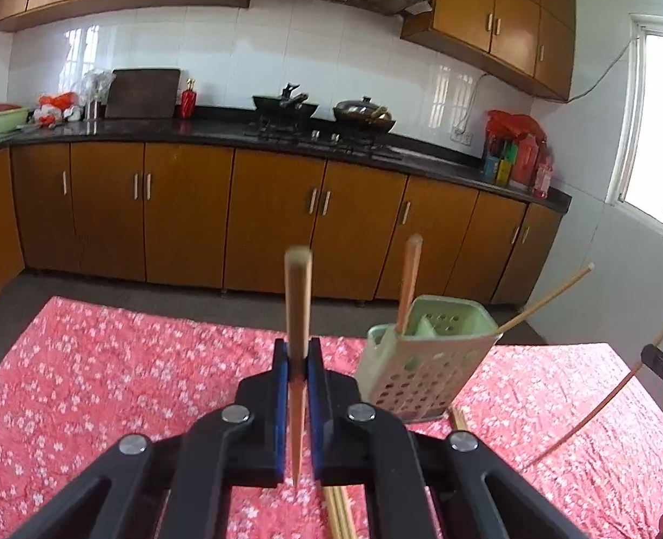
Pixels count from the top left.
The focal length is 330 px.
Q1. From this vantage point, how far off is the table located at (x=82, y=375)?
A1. roughly 29.4 centimetres

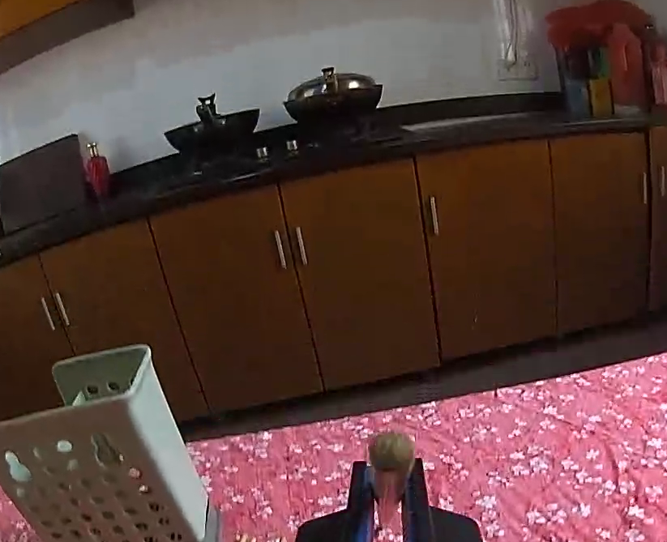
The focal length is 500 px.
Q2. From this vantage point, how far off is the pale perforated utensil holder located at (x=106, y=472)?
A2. roughly 25.6 centimetres

